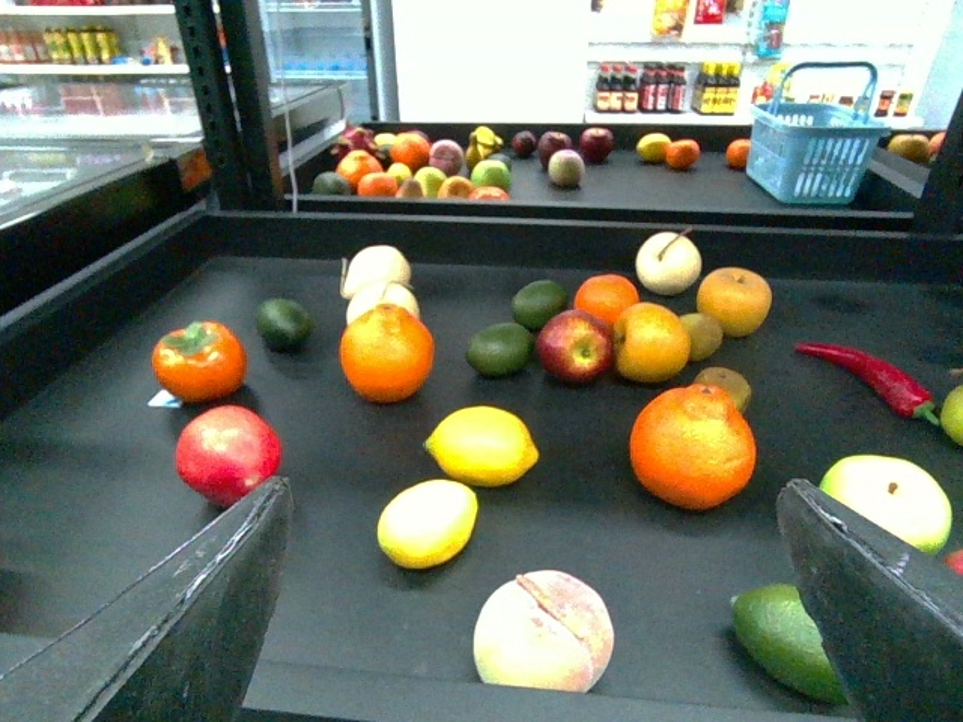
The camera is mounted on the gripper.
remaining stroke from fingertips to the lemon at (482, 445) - 0.332 m.
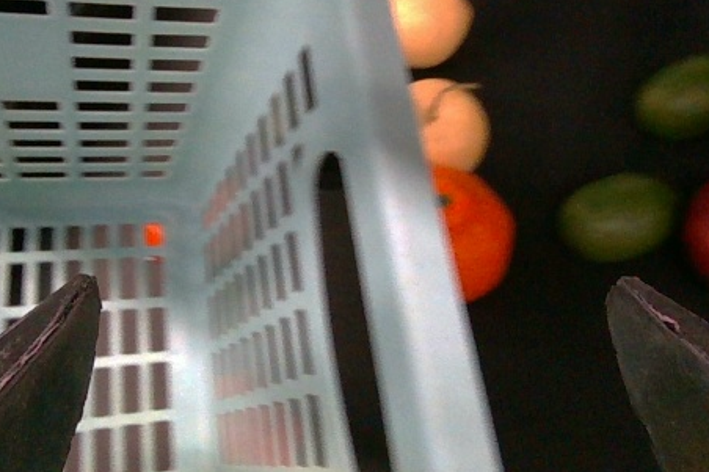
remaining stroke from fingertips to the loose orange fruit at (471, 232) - 0.244 m.
